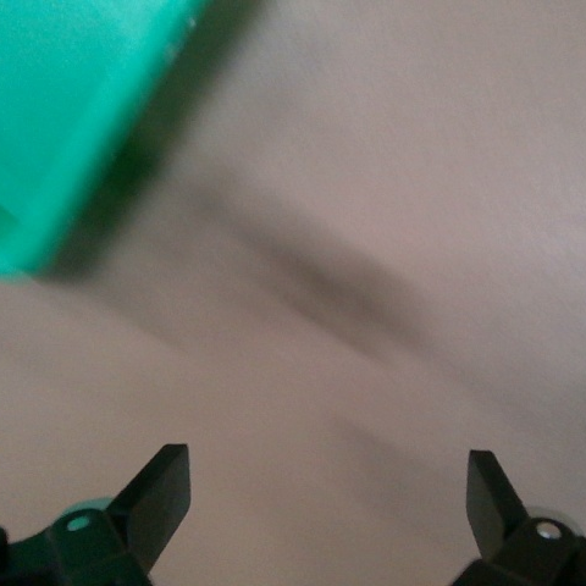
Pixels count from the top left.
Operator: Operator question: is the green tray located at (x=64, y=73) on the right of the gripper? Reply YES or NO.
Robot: NO
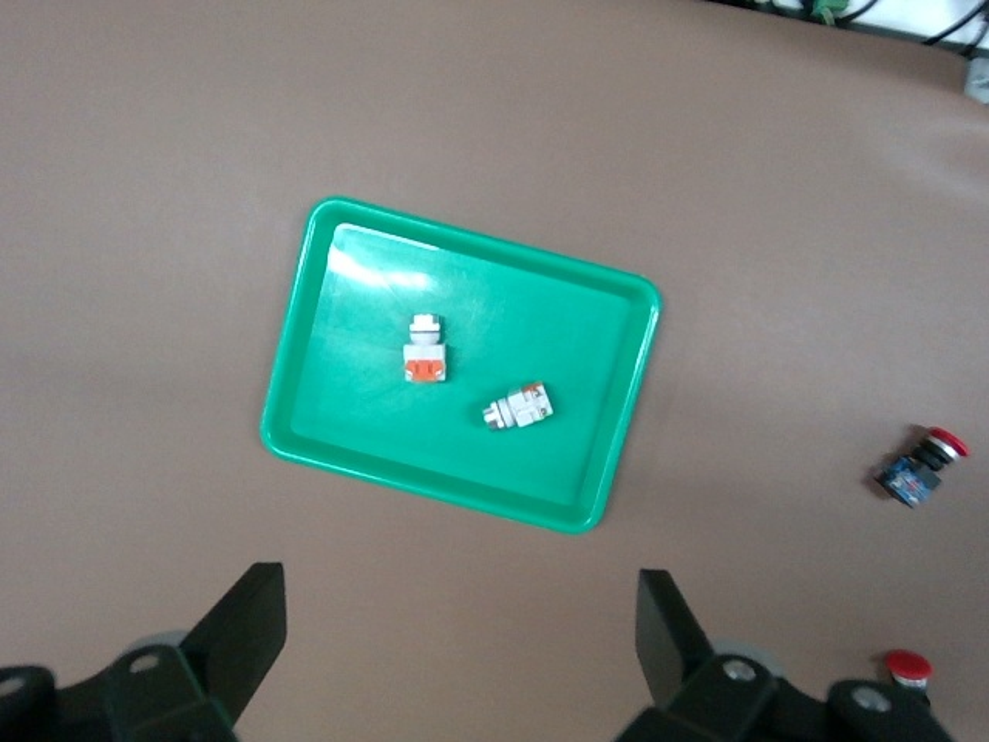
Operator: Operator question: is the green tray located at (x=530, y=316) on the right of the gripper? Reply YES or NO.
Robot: YES
